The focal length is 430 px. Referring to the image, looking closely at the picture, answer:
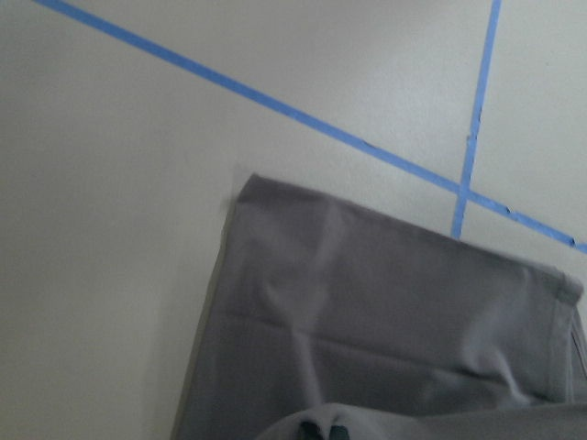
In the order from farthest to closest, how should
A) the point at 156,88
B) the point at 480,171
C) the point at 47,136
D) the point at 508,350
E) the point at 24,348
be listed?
the point at 480,171, the point at 508,350, the point at 156,88, the point at 47,136, the point at 24,348

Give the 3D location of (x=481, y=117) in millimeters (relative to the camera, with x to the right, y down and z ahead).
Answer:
(182, -101, 412)

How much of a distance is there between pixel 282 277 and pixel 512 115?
0.958 feet

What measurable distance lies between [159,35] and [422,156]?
243 millimetres

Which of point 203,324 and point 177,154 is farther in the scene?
point 177,154

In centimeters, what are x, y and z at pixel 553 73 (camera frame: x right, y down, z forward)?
(28.0, -16.1, 45.9)

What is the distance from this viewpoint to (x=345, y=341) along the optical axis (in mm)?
317

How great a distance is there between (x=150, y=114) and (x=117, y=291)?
0.134 meters

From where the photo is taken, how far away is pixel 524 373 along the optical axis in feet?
1.164

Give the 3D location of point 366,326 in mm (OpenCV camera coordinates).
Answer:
(55, 79, 325)

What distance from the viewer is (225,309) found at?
0.981ft

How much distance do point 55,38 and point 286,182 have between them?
202 millimetres

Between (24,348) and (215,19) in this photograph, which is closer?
(24,348)

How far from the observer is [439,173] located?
38.2 centimetres

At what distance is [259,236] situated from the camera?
12.49 inches

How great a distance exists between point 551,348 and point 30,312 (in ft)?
1.329

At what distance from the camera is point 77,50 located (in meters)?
0.317

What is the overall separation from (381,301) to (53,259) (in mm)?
234

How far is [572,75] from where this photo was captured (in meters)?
0.467

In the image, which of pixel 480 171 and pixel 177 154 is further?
pixel 480 171

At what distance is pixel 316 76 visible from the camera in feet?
1.213

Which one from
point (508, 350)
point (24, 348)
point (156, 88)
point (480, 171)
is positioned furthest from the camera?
point (480, 171)

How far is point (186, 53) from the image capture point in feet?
1.119
